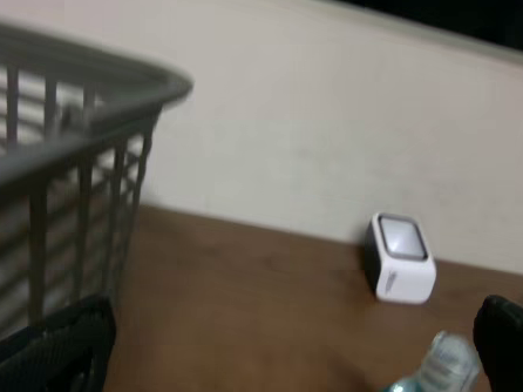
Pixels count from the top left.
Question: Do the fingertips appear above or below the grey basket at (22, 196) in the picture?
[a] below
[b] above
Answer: [a] below

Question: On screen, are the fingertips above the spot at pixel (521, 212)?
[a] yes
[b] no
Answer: [b] no

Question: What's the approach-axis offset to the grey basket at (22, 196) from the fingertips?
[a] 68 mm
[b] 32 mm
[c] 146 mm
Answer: [a] 68 mm

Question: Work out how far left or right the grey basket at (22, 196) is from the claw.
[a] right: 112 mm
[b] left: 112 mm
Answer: [b] left: 112 mm

